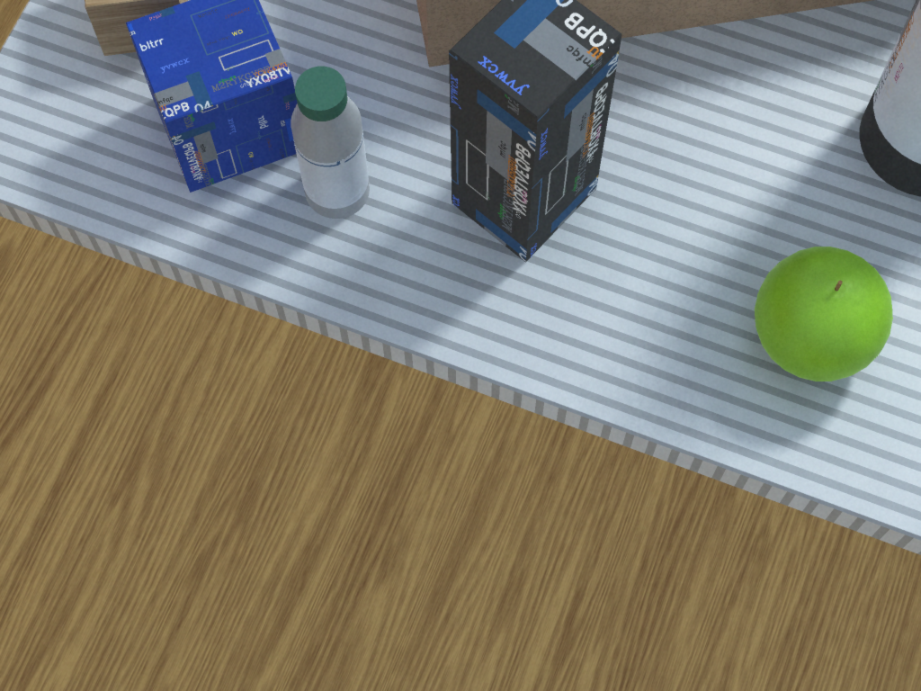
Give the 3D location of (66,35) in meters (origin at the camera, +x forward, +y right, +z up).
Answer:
(1.101, -0.272, 0.214)

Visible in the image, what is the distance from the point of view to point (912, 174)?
1.032 m

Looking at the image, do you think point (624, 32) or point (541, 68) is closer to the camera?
point (541, 68)

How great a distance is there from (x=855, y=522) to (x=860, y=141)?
0.260 m

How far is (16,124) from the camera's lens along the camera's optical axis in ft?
3.530

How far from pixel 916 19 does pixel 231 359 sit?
1118 millimetres

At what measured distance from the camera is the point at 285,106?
1007 mm

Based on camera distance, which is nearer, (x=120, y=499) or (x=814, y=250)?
(x=814, y=250)

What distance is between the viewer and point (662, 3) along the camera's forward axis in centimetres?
106.6

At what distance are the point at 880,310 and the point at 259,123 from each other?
402mm

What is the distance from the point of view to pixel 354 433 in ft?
6.091

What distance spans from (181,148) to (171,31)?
7.2 cm

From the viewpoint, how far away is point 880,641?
1.766 metres

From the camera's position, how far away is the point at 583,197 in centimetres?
104.4

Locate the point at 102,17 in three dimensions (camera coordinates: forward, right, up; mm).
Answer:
(1053, -236, 216)

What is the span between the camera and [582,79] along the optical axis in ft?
2.883

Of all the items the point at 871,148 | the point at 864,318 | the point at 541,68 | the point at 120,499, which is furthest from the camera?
the point at 120,499

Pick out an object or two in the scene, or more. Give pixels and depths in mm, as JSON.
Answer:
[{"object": "bottle", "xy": [329, 144], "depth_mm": 960}]
